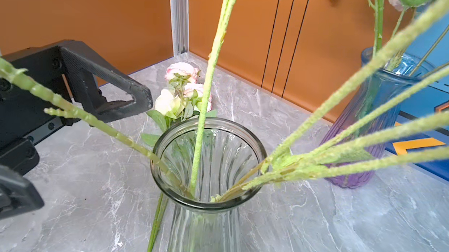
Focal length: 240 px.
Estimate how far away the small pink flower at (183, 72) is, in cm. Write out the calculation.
Physical span: about 7.7 cm
Edge pixels: (166, 72), (198, 72)
Apparent span = 198 - 166 = 32 px
Distance = focal length * physical span / apparent span = 240 * 7.7 / 32 = 57.8 cm
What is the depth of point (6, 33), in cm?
51.9
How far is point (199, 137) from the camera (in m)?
0.23
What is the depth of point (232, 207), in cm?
17.3
